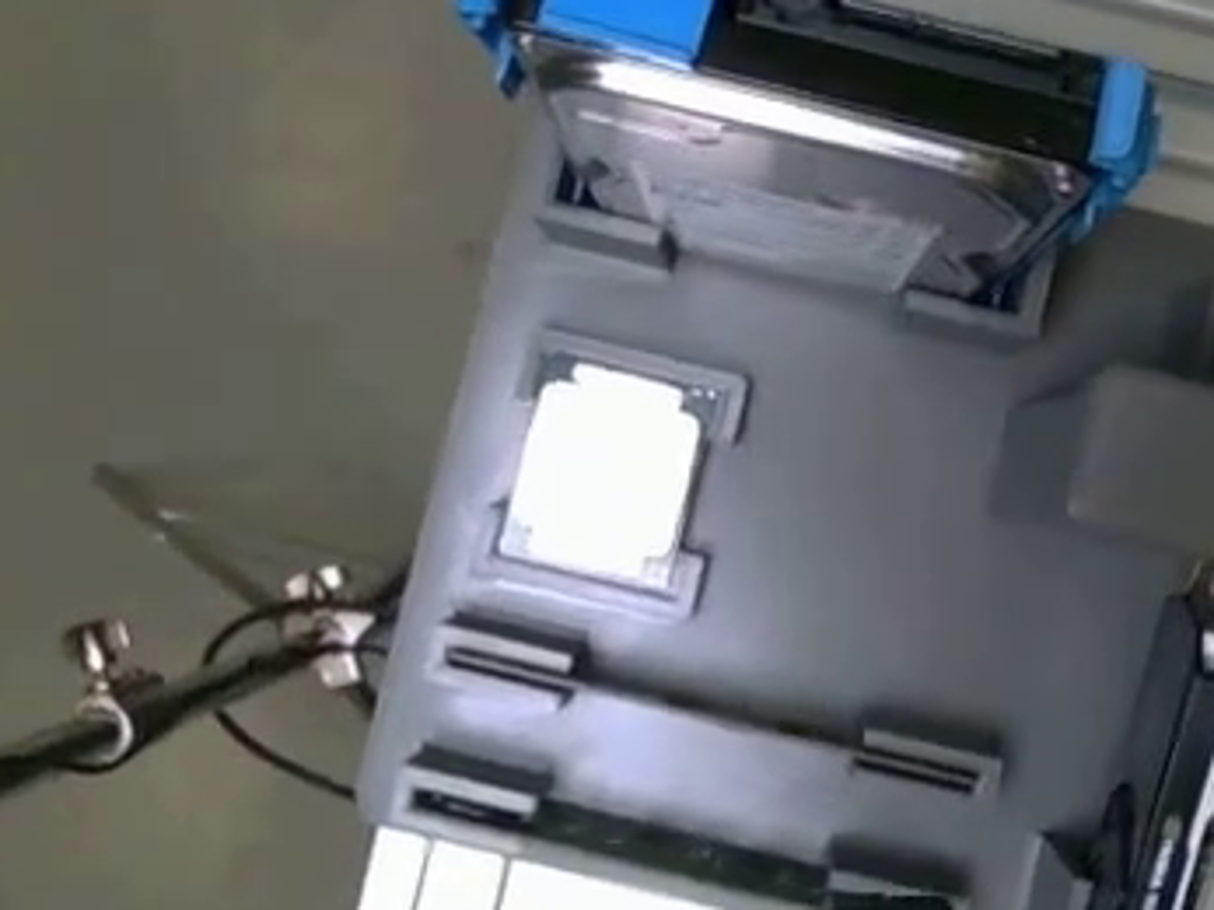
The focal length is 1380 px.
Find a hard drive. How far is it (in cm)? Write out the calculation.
Position in the image: (816, 134)
Edges: (480, 37), (1103, 212)
Apparent size = √((1103 - 480)² + (212 - 37)²) = 647 px
True size ≈ 11.2 cm
Distance from the camera = focal length · true size / apparent size = 1380 · 11.2 / 647 = 23.9 cm
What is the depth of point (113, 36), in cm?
125.7
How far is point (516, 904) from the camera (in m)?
0.37
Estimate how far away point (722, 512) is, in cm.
36.5
